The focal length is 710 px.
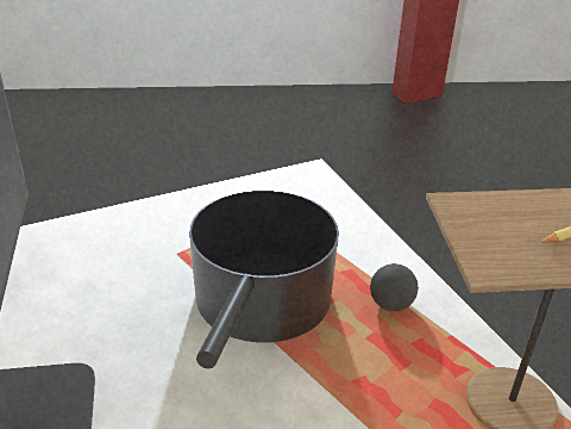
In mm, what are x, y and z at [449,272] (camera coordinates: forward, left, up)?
(2586, -595, -210)

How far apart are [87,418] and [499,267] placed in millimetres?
493

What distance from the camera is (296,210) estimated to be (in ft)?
3.405

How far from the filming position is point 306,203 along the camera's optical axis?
102.2 cm

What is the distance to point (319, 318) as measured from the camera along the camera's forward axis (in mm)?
967

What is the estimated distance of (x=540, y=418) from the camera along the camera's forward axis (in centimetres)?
83.6

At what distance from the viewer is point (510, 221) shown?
728 mm

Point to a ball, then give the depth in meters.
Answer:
(394, 287), 0.956 meters

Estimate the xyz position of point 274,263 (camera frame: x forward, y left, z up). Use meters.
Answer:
(1.071, 0.017, -0.075)

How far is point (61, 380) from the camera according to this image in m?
0.863

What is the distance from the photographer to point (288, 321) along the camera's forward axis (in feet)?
3.032

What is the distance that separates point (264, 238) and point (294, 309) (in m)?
0.190

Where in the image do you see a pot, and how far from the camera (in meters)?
(261, 248), 1.089 meters

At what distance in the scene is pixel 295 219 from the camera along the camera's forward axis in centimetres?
104.8

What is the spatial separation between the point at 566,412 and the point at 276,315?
37.6 cm

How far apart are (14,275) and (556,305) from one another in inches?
76.95
